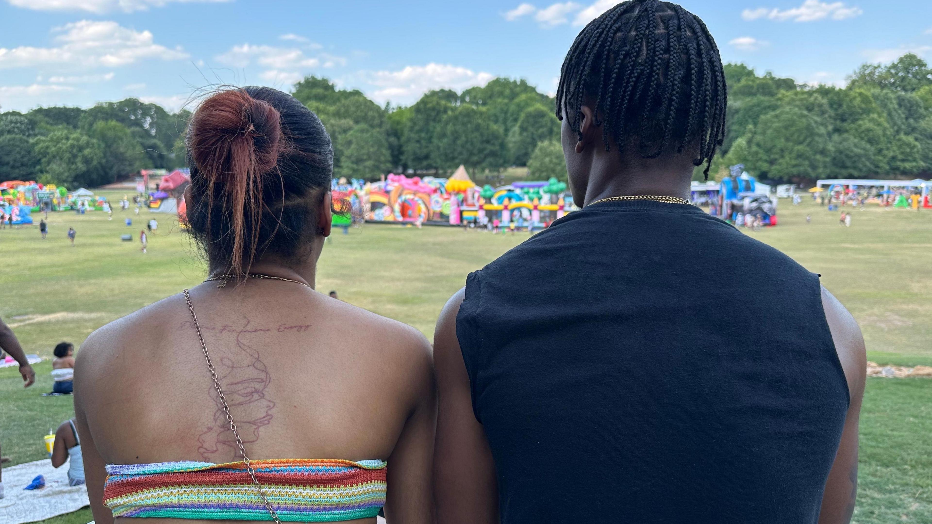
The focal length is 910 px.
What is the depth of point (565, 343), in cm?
93.3
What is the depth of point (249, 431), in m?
1.04
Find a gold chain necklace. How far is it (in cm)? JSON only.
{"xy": [251, 276], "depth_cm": 116.2}
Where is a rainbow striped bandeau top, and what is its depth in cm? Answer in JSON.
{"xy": [240, 492], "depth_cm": 101.6}
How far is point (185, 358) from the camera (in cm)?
107.0
